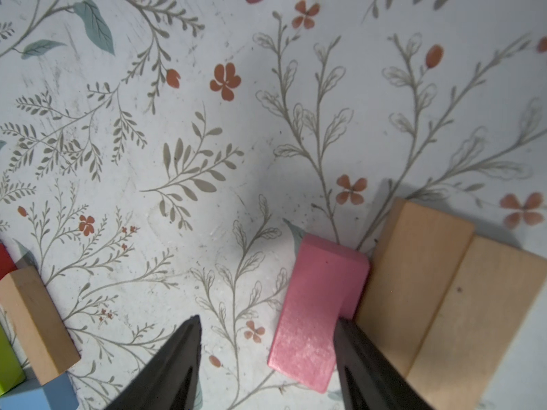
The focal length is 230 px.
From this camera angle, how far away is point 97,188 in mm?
146

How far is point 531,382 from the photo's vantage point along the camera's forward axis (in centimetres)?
9.6

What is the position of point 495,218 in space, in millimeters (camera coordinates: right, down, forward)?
(88, 5, 92)

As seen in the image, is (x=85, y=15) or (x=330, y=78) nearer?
(x=330, y=78)

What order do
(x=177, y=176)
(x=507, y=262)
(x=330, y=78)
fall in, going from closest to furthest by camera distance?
(x=507, y=262) → (x=330, y=78) → (x=177, y=176)

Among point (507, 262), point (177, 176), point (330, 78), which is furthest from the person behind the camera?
point (177, 176)

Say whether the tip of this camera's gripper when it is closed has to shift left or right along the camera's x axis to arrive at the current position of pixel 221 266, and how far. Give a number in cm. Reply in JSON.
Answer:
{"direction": "left", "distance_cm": 2.9}

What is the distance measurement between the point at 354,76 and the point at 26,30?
211 mm

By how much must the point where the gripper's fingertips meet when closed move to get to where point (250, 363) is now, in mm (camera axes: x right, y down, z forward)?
(-13, 34, 35)

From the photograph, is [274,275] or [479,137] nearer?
[479,137]

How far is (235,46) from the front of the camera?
4.39 inches

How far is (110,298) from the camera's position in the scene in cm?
15.4

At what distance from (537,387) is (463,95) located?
113mm

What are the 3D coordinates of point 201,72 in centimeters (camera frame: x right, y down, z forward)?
(-3.7, -6.4, 11.8)

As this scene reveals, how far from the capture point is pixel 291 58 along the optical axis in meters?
0.10

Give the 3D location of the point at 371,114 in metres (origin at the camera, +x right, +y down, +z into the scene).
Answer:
(0.042, -0.037, 0.099)

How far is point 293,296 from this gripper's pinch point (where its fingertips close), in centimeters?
1.6

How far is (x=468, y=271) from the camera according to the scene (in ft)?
0.28

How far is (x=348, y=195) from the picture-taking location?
0.347ft

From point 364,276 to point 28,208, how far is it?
0.23 meters

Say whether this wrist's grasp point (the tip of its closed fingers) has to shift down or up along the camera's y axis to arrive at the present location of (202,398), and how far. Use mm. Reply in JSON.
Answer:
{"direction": "down", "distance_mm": 62}

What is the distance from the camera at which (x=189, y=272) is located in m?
0.14

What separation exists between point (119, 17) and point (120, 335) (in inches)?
7.26

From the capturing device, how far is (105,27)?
5.15 inches

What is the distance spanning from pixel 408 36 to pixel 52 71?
0.20 meters

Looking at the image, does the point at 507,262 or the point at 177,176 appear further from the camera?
the point at 177,176

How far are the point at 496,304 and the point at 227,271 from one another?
114mm
